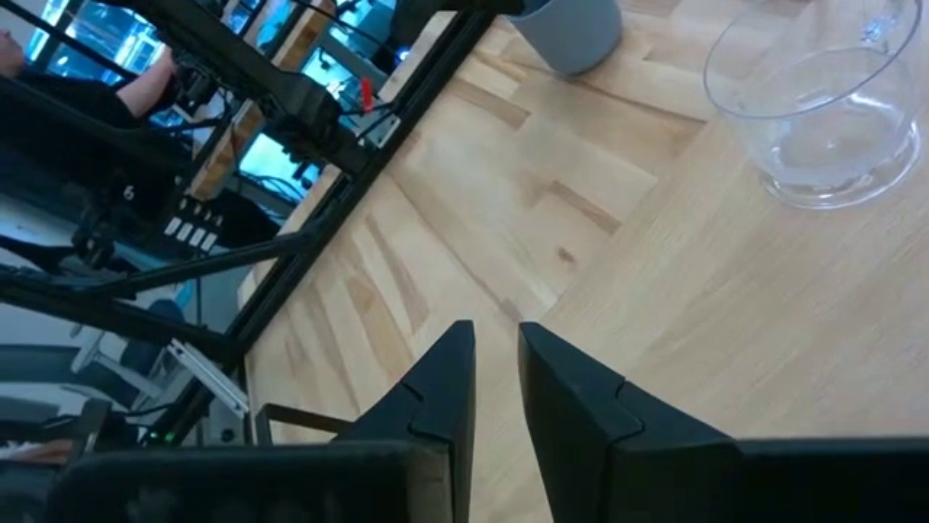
Operator: Should the TCP slide left or right to align with the blue-grey cup at (572, 28)?
Robot: Relative to my fingers, the blue-grey cup at (572, 28) is on my right.
Operator: Along the gripper's pointing direction, would the blue-grey cup at (572, 28) lie beyond a 47 centimetres advance? (yes/no)
Robot: no
